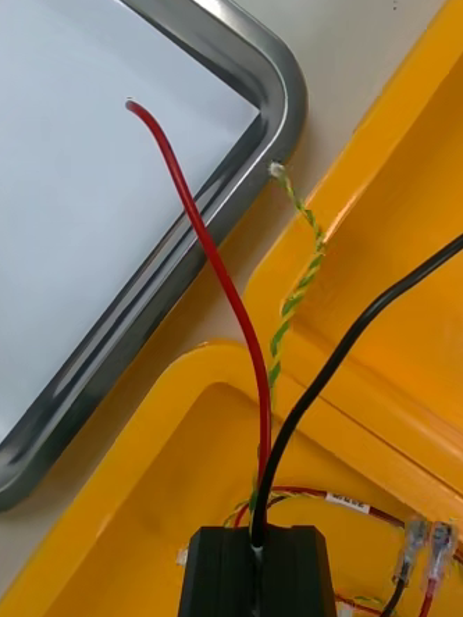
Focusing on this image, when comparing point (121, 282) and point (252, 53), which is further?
point (121, 282)

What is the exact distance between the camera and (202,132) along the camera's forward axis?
10.30 inches

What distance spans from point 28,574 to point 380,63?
0.275 meters

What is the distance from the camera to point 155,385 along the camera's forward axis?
0.209 meters

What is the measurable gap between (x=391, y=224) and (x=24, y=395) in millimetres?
198

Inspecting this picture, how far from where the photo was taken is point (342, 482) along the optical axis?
280 millimetres

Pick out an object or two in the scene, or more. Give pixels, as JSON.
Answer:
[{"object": "red strand", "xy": [209, 248]}, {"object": "yellow-and-green twisted strand", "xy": [307, 273]}, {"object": "black strand", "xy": [395, 289]}]

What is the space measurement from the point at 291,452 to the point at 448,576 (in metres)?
0.107

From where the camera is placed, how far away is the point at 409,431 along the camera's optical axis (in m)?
0.214

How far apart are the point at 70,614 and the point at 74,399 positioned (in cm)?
11.9

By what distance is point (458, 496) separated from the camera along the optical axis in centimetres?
21.7

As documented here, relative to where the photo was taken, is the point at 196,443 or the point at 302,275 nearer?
the point at 302,275

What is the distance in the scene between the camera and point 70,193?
264 mm

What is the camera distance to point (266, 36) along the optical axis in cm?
23.1

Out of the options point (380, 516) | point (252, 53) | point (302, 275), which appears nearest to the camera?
point (302, 275)

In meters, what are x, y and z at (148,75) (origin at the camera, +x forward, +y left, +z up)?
(0.259, 0.040, 0.112)

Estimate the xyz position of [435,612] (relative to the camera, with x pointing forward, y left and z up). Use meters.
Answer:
(0.288, -0.107, -0.158)

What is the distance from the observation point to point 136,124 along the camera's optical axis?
0.857ft
